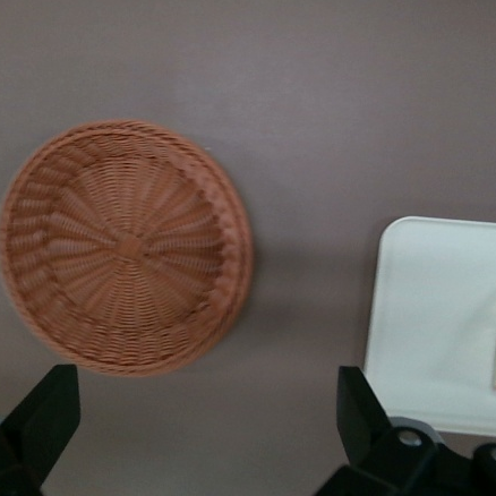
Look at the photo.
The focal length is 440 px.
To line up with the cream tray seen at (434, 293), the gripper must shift right.
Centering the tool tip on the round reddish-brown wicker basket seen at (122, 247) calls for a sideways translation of 133 millimeters left.
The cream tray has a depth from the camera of 529 millimeters.
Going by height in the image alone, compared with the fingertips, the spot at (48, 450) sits lower.
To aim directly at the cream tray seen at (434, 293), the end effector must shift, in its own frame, down.
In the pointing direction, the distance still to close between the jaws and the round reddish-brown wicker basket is 368 millimeters.
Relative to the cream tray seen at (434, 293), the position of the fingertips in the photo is lower.
